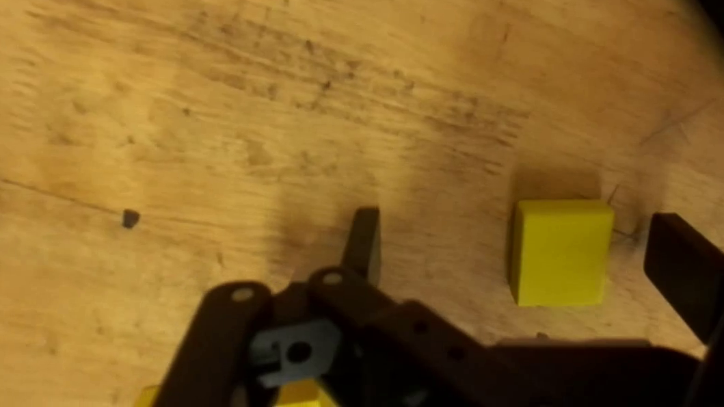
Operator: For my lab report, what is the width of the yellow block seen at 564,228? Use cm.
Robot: The yellow block seen at 564,228: about 2.9 centimetres.
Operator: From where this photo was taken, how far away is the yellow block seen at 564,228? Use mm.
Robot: 148 millimetres.
